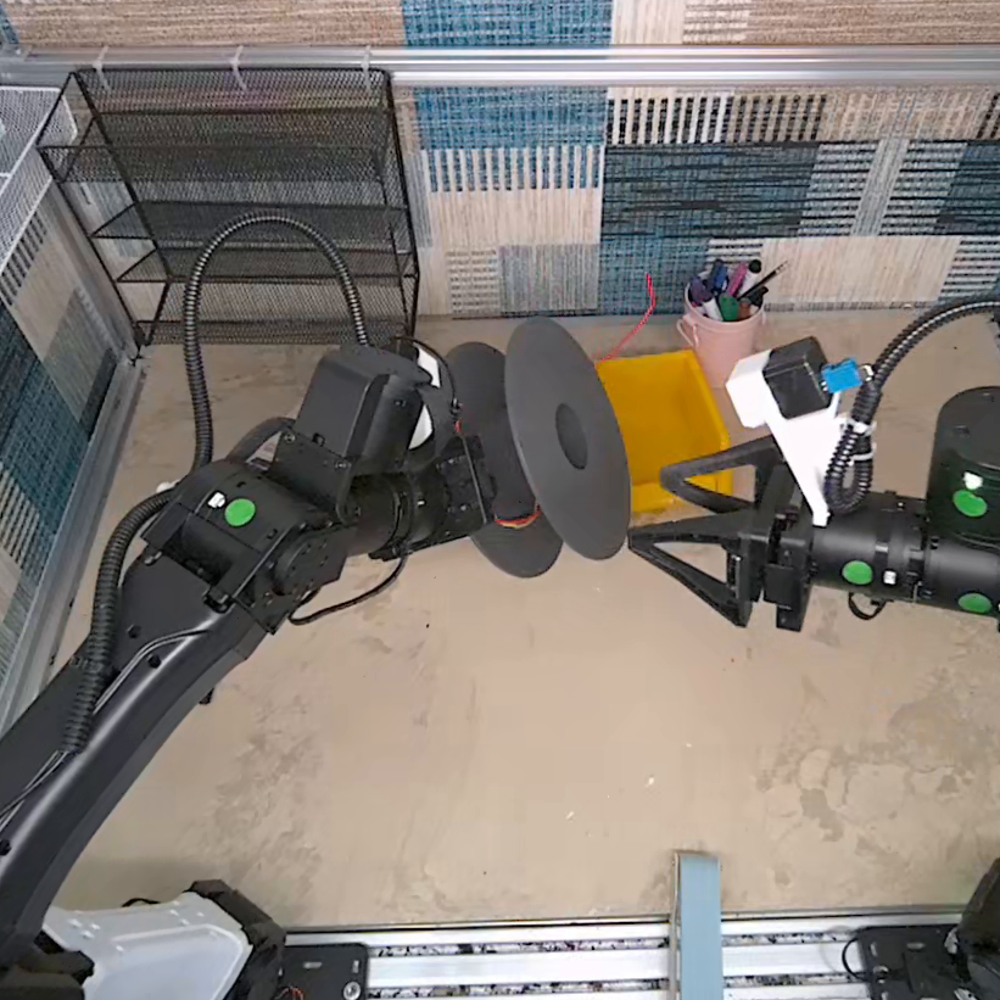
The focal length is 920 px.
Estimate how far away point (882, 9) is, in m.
0.964
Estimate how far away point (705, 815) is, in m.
0.840
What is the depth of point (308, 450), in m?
0.513
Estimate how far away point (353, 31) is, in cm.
96.0
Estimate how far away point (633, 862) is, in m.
0.807
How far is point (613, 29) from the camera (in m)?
0.970
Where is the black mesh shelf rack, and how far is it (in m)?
(238, 195), 1.122 m
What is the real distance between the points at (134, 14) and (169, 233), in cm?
28.1
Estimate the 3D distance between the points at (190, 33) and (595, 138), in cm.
44.8
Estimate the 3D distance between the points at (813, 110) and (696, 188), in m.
0.160
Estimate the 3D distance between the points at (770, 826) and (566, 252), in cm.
70.7
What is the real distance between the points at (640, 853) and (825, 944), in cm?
16.8
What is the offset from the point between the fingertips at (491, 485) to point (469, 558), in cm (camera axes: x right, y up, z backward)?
-1.5, -5.2, 3.0
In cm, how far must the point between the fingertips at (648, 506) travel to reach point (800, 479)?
10.5
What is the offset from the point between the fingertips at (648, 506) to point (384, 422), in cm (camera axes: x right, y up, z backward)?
-15.3, 5.1, 3.8
